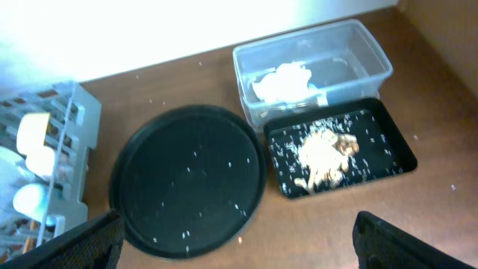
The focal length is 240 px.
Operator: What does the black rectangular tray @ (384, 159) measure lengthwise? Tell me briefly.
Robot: Best guess, 0.272 m.
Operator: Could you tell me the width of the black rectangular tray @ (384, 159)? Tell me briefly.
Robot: That'd be about 0.185 m.
